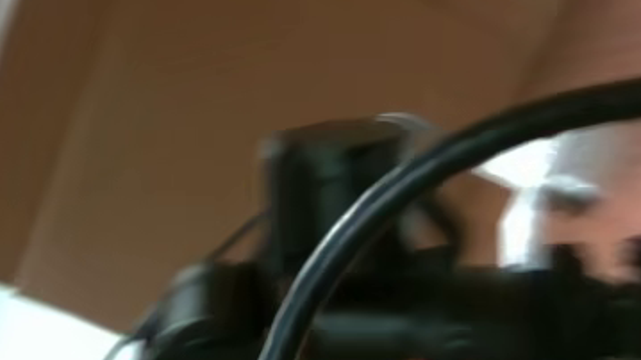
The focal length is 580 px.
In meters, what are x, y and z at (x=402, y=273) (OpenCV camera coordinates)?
(0.037, 0.044, 0.271)

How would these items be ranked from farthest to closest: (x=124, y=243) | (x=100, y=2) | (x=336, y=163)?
1. (x=124, y=243)
2. (x=100, y=2)
3. (x=336, y=163)

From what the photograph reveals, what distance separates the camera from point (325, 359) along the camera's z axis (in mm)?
270

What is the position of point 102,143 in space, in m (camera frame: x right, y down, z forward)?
(-0.334, -0.056, 0.864)

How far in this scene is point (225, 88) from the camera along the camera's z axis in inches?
34.32

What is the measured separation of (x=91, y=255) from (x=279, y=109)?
0.38 meters

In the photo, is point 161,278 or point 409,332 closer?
point 409,332

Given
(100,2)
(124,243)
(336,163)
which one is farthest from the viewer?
(124,243)

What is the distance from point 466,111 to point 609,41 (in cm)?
20.5

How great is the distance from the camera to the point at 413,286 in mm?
268

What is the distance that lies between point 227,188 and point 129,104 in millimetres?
195

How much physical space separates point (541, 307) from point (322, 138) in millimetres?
119

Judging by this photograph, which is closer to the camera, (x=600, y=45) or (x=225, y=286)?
(x=225, y=286)

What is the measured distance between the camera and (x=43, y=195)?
0.87 meters

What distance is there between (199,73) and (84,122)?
0.19 meters

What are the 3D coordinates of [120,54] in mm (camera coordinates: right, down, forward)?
(-298, -187, 849)

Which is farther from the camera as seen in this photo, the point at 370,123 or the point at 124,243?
the point at 124,243

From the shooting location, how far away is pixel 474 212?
0.94 metres

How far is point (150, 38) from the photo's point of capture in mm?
850

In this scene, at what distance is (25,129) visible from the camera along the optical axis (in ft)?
2.78

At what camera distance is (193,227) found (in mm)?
895

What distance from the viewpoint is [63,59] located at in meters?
0.84

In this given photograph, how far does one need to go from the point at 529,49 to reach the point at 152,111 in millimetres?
577
